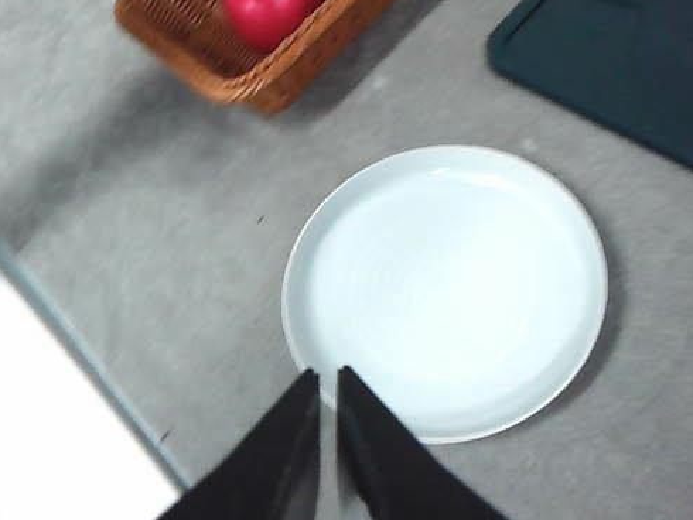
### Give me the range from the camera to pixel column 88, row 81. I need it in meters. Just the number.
0.585

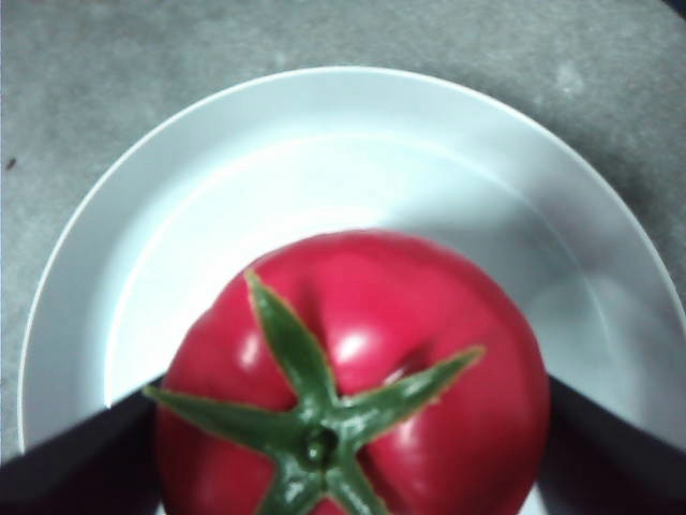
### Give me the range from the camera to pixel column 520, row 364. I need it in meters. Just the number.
0.077

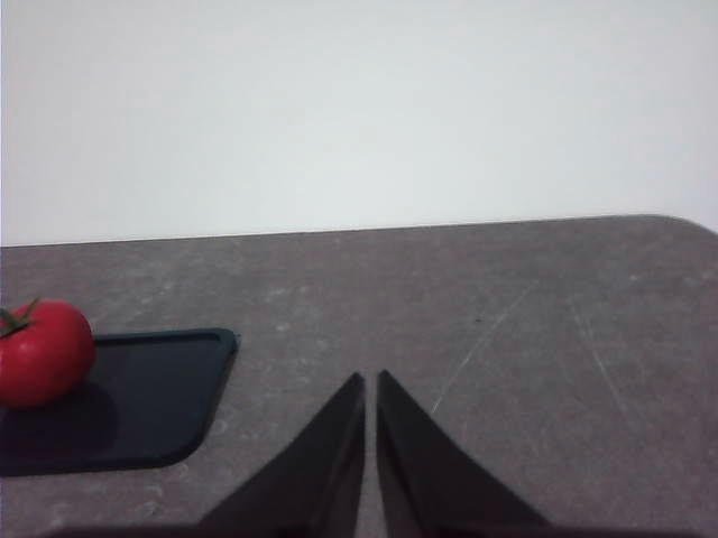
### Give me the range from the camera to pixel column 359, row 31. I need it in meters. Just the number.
0.639

